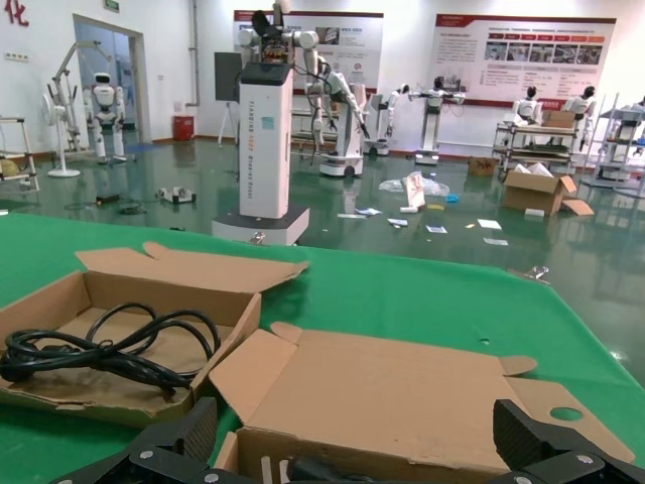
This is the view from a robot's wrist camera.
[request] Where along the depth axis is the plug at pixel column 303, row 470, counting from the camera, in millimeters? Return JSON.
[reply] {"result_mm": 255}
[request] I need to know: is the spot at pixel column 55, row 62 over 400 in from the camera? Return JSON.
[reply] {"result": false}
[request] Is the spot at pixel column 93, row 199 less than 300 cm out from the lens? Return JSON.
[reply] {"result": false}
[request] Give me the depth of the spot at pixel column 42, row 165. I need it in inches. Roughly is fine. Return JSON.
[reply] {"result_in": 204}
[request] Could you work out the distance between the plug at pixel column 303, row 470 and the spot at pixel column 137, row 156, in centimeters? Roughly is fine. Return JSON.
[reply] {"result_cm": 679}
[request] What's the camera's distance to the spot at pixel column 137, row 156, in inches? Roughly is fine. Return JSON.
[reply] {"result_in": 244}
